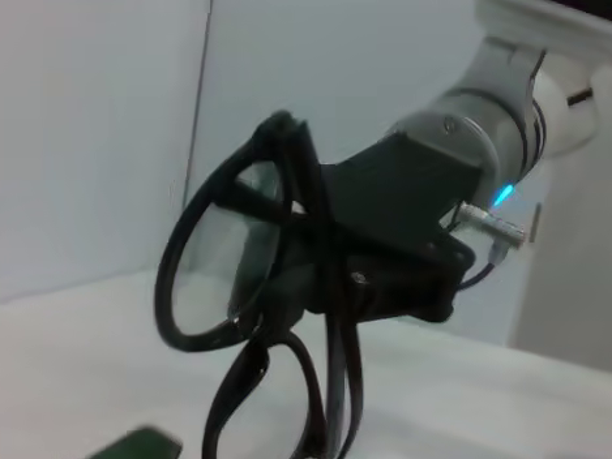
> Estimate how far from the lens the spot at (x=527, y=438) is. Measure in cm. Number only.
56.7
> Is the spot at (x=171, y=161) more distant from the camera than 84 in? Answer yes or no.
no
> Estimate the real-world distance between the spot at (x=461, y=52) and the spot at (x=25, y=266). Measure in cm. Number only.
46.6
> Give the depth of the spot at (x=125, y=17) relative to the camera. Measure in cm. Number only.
72.6
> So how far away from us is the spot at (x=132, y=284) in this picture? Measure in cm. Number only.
79.8
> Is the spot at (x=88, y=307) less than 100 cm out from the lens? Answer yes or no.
yes
